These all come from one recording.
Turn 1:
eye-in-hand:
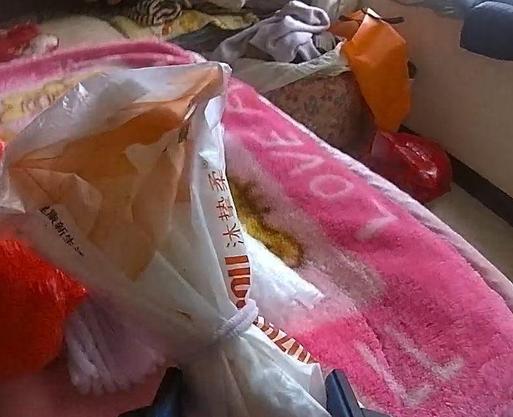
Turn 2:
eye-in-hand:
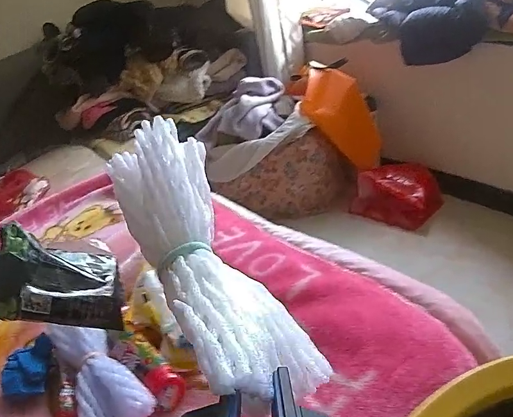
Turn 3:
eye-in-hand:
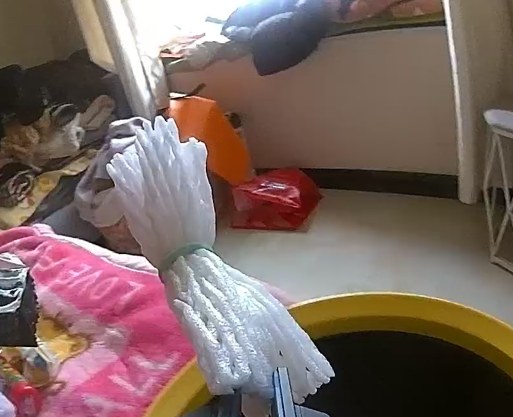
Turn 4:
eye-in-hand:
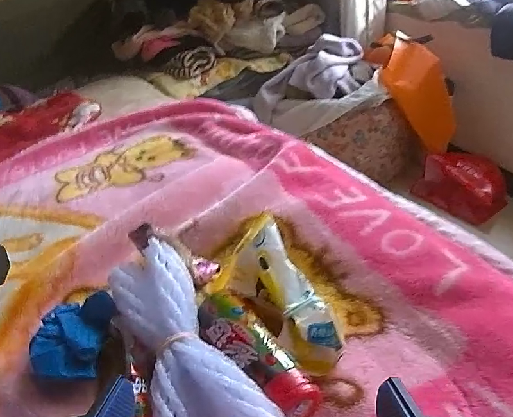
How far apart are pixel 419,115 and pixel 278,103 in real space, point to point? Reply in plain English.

In the real scene, pixel 419,115 and pixel 278,103 are separated by 518 mm, point to point.

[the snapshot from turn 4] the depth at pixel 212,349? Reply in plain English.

The camera depth at pixel 212,349 is 195 mm.

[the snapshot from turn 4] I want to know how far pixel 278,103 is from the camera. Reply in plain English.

Relative to the camera, pixel 278,103 sits at a depth of 1451 mm.

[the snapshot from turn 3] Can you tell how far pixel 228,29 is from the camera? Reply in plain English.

The image puts pixel 228,29 at a depth of 1668 mm.

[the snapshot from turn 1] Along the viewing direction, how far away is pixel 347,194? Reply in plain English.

The camera sees pixel 347,194 at a depth of 308 mm.

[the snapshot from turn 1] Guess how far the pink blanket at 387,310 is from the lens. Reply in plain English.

The range from the camera to the pink blanket at 387,310 is 220 mm.

